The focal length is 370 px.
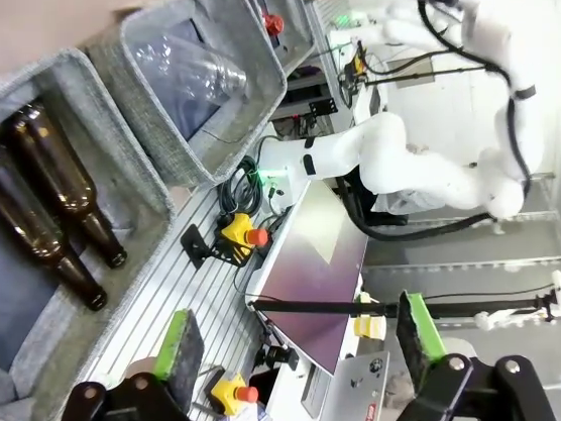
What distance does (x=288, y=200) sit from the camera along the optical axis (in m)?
1.034

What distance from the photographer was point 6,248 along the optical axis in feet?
0.897

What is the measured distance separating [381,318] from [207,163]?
3.409 ft

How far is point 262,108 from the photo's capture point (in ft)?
1.888

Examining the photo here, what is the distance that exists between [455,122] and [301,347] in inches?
113.29

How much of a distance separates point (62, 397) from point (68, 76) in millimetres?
295

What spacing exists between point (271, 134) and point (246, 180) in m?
0.206

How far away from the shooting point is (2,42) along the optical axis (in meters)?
0.264

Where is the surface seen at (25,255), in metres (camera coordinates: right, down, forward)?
(-0.246, 0.043, 0.292)

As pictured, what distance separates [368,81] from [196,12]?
1.973 metres

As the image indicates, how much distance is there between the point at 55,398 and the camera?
25.5 cm

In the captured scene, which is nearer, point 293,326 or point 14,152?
point 14,152

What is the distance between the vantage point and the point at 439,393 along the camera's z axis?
85 mm

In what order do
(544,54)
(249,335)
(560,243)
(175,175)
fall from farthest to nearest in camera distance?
(560,243), (544,54), (249,335), (175,175)

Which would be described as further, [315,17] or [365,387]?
[315,17]

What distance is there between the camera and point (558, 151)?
2847 mm

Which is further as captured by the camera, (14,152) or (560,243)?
(560,243)

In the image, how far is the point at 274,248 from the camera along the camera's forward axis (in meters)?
0.976

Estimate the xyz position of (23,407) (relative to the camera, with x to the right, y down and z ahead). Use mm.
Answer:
(-229, 174, 233)

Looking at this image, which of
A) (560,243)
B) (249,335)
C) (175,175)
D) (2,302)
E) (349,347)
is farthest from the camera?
(560,243)

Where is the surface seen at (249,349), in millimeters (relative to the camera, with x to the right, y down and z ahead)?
(-79, 356, 889)

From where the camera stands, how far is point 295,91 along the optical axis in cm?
216.5

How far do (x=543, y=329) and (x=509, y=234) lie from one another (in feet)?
3.530
